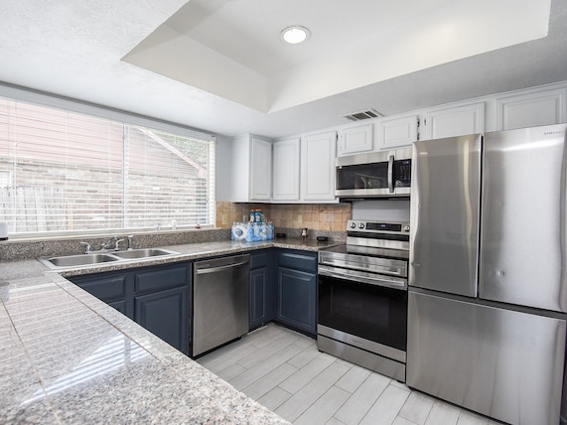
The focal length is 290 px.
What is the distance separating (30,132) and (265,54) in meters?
1.90

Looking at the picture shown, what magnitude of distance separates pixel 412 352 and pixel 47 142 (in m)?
3.19

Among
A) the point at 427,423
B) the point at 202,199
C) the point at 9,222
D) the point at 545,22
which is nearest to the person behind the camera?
the point at 545,22

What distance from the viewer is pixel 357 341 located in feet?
7.73

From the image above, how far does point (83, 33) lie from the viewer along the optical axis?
147 cm

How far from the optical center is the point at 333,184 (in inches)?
118

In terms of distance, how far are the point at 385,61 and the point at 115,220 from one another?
2574 mm

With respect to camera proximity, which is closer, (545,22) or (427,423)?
(545,22)

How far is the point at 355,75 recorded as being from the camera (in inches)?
81.4

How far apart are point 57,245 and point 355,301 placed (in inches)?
94.6

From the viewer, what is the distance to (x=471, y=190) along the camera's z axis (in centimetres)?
183

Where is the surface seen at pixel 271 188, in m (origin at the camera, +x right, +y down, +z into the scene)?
(-0.15, -0.30, 3.57)

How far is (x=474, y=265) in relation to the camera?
5.94ft

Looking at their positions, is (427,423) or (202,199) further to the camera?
(202,199)

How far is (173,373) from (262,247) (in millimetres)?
2257

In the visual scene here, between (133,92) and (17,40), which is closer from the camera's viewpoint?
(17,40)

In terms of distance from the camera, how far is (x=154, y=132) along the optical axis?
9.53 ft

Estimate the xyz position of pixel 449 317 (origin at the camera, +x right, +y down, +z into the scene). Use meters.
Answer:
(1.09, 0.69, 1.91)

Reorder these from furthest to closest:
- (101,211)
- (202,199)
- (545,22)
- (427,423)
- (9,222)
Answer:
(202,199) → (101,211) → (9,222) → (427,423) → (545,22)

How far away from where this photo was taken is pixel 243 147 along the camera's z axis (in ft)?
11.2

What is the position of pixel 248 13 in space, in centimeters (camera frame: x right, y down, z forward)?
(-21, -122, 176)

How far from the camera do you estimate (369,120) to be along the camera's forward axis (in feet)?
8.92

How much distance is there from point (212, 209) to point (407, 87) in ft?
7.72
